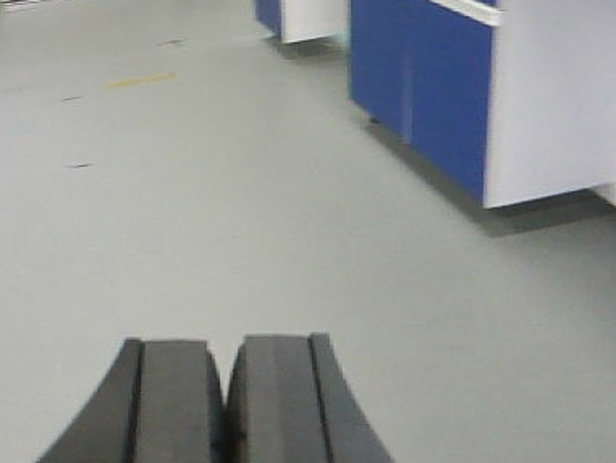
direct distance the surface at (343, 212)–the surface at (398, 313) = 436 mm.
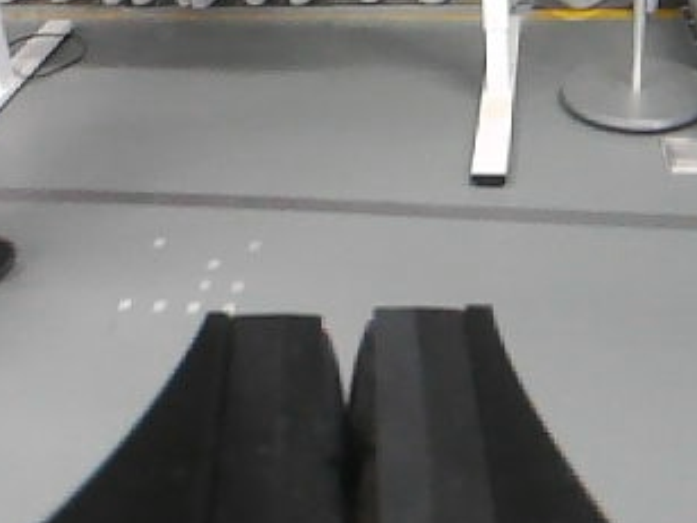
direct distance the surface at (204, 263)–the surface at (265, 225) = 133 mm.
